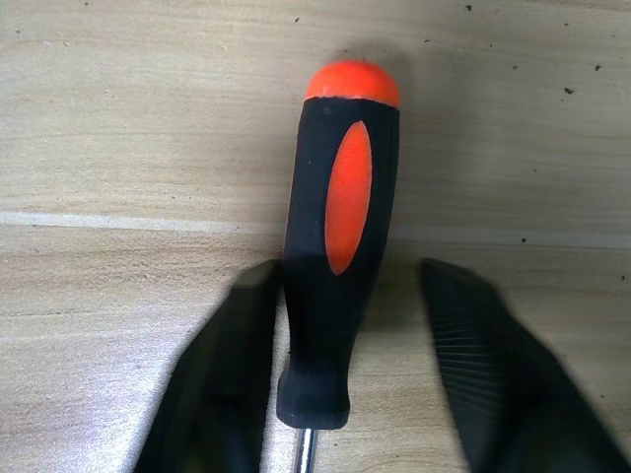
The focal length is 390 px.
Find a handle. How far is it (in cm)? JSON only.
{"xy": [339, 236], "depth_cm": 9.3}
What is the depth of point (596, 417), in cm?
6.1
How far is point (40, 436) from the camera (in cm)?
10.6
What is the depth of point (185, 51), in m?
0.103
